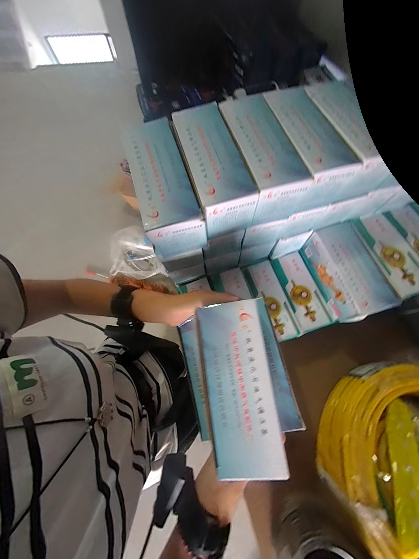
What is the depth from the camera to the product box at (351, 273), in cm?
39.6
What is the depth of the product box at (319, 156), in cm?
30.9
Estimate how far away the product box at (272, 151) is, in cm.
30.1
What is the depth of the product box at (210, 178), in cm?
29.4
